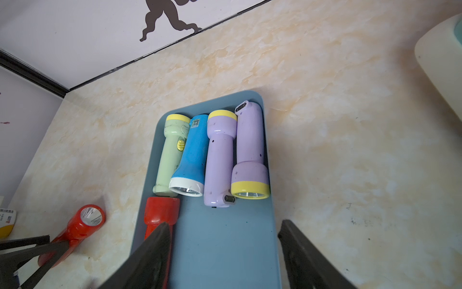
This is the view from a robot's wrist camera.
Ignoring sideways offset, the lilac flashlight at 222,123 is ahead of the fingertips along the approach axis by 0.15 metres.
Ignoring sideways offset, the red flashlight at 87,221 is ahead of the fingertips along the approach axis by 0.13 metres.
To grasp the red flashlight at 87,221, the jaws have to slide left.
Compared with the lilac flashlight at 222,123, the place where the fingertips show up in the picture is lower.
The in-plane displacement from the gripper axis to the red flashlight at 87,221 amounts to 0.24 metres left and 0.15 metres down.
